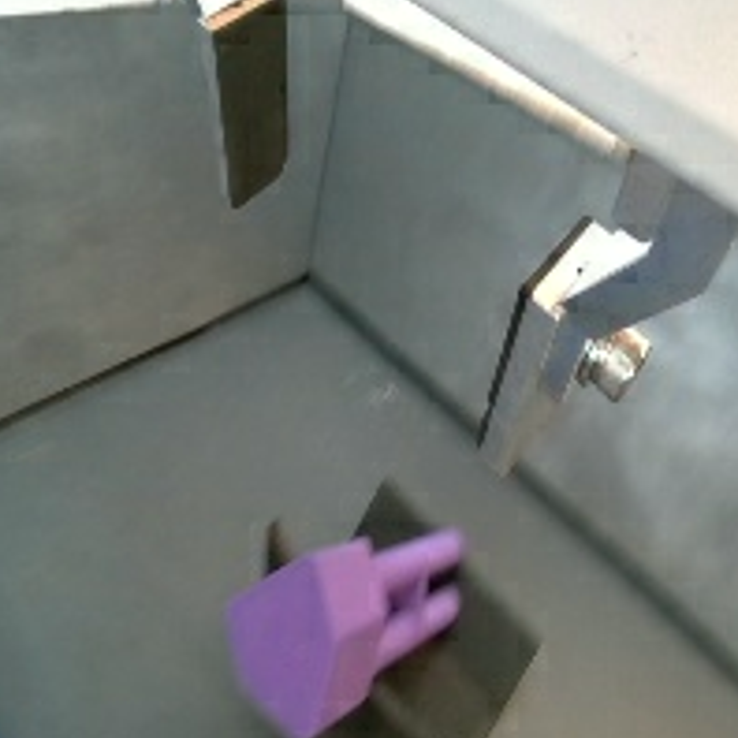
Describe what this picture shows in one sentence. A purple block with two prongs sits at the bottom of a grey box-like space, with a metal bracket and bolt on the right and a dark strip hanging at the top.
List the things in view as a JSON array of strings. ["purple pronged object", "metal bracket", "bolt", "dark hanging strip", "dark flat patch", "grey walls", "grey floor"]
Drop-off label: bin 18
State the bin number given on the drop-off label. Bin 18
depth of the spot at pixel <95, 121>
Answer in a sentence. From the viewpoint of this photo, the spot at pixel <95, 121> is 0.449 m away.
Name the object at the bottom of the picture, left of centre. A purple block with two prongs
